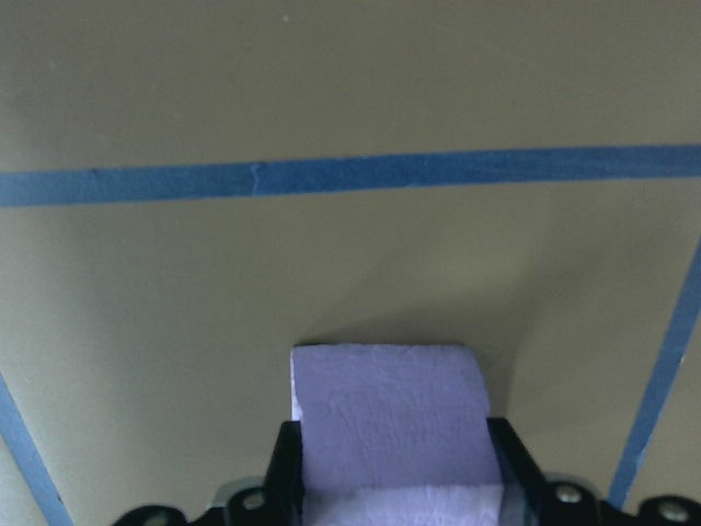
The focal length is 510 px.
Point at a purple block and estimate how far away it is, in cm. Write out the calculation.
Location: (392, 415)
Edge pixels: (300, 419), (487, 410)
Size in pixels = √((487 − 300)² + (419 − 410)²) = 187 px
Real size ≈ 5.6 cm
Distance = focal length × real size ÷ size in pixels = 510 × 5.6 ÷ 187 = 15.3 cm
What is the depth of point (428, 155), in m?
0.14
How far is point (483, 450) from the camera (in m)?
0.14
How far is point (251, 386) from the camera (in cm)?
18.0
